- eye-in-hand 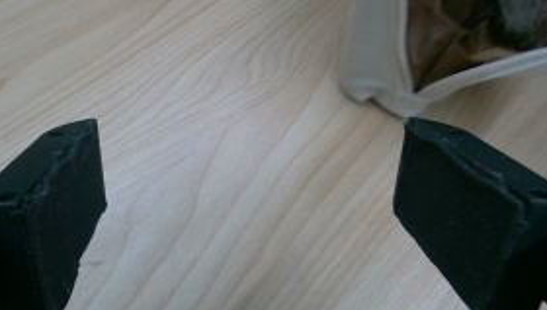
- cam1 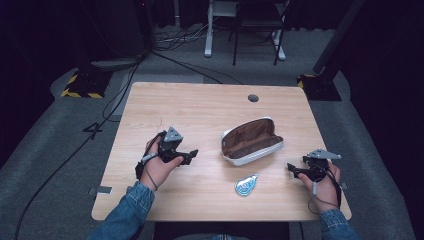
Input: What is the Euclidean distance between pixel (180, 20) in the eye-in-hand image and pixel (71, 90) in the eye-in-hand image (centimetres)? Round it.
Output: 8 cm
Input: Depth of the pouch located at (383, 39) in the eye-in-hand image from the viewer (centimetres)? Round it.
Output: 19 cm
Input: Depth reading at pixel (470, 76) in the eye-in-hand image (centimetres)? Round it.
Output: 18 cm
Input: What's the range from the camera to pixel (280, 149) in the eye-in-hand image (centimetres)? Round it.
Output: 20 cm
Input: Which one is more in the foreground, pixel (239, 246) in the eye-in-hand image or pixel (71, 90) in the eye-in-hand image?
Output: Pixel (239, 246) in the eye-in-hand image
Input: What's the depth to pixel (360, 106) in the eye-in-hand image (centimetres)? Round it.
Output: 22 cm
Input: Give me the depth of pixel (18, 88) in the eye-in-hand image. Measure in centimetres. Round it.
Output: 19 cm
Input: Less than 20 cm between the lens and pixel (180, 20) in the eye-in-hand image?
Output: No
